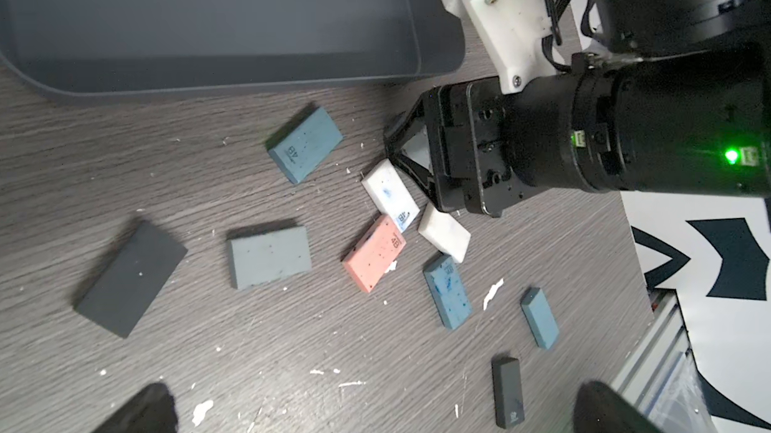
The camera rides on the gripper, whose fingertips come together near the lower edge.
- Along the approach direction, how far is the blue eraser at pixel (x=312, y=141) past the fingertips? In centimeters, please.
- The blue eraser at pixel (x=312, y=141): 17.8cm.
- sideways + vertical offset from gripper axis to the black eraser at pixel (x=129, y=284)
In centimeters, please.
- Move 10.8cm to the left and 4.0cm down.
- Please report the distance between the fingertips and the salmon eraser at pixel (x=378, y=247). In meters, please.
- It's 0.184m.
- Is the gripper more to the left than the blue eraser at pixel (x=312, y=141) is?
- Nope.
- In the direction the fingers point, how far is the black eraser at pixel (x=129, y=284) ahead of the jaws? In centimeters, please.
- 8.6cm more.
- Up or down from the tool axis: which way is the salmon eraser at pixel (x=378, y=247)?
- You'd move down.
